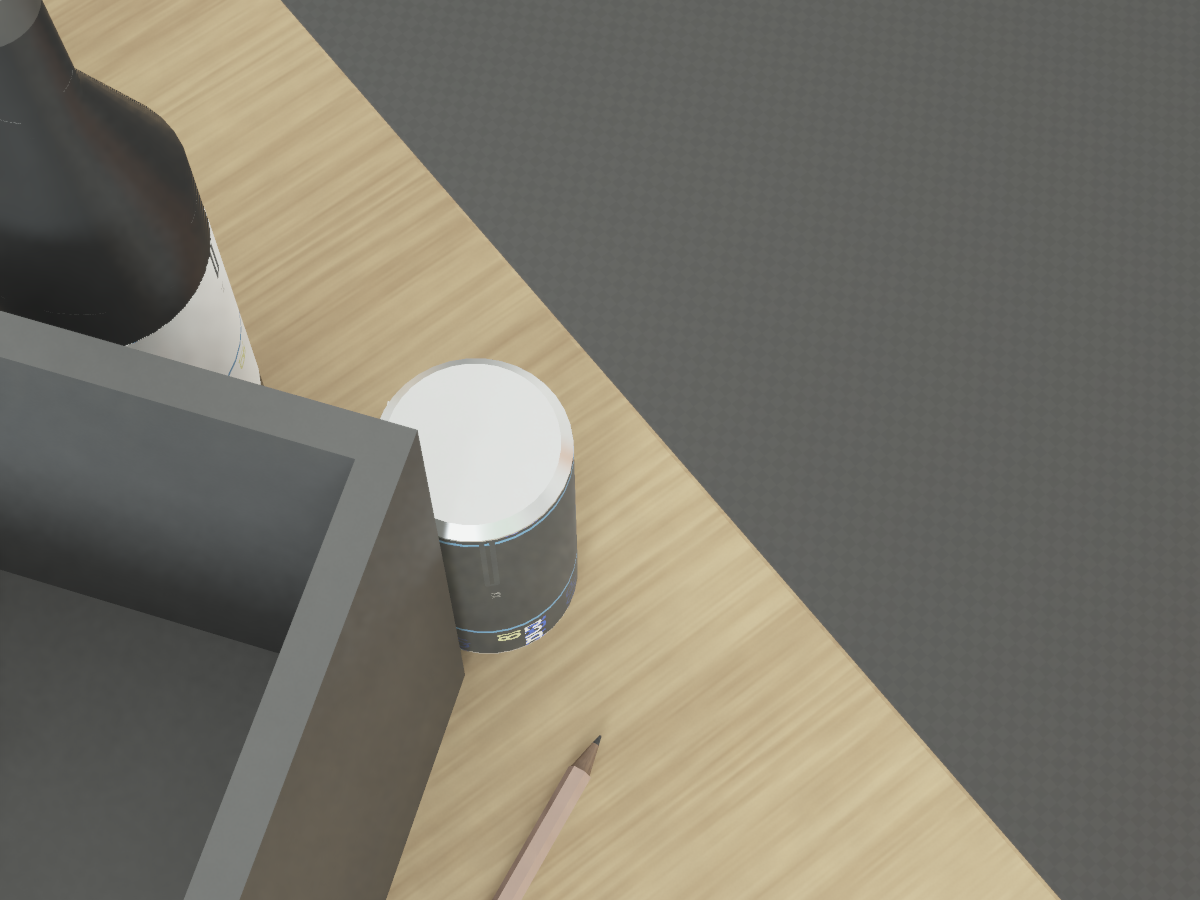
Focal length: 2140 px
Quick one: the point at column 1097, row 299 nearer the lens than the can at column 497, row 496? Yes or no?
no

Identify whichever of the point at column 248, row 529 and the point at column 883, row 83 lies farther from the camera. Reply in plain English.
Comparing the point at column 248, row 529 with the point at column 883, row 83, the object at greater depth is the point at column 883, row 83.

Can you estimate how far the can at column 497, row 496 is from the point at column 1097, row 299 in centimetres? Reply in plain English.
From the point at column 1097, row 299 to the can at column 497, row 496 it is 130.8 cm.

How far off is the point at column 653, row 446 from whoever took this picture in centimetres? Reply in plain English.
The z-distance from the camera to the point at column 653, row 446 is 83.4 cm.

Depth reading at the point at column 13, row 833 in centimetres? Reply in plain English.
Looking through the camera, the point at column 13, row 833 is about 76.9 cm away.

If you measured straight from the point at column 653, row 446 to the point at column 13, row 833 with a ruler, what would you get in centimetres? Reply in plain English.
The 3D distance between the point at column 653, row 446 and the point at column 13, row 833 comes to 27.8 cm.

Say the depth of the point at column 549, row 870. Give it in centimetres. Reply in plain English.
The distance from the camera to the point at column 549, row 870 is 76.6 cm.

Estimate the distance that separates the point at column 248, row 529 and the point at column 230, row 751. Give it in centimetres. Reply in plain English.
In the real scene, the point at column 248, row 529 and the point at column 230, row 751 are separated by 13.8 cm, point to point.

